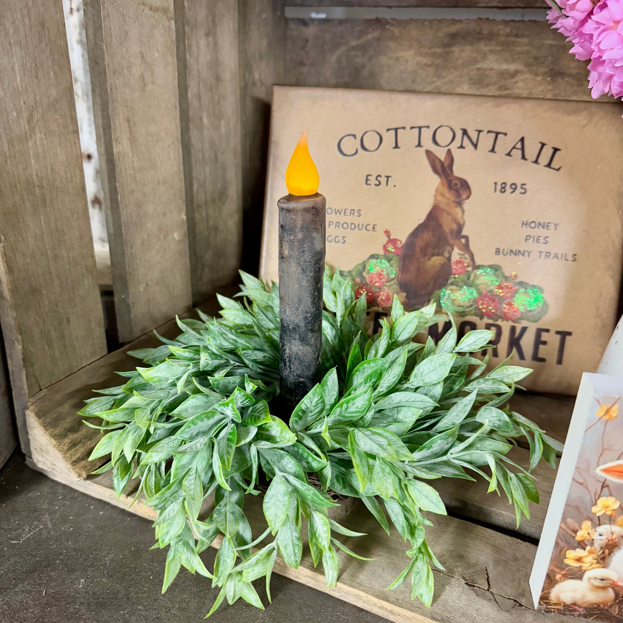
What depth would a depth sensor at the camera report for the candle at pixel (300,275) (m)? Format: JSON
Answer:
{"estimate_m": 0.418}
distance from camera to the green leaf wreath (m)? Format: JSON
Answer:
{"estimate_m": 0.429}
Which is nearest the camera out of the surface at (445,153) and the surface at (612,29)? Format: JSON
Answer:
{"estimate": "surface at (612,29)"}
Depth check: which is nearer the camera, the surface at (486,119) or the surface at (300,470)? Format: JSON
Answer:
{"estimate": "surface at (300,470)"}
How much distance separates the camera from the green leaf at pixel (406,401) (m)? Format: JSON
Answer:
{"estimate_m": 0.431}
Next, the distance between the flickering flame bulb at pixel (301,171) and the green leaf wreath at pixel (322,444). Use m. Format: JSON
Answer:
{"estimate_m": 0.161}
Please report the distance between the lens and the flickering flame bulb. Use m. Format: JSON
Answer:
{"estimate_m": 0.400}
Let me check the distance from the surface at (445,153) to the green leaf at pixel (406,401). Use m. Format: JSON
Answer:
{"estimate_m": 0.245}
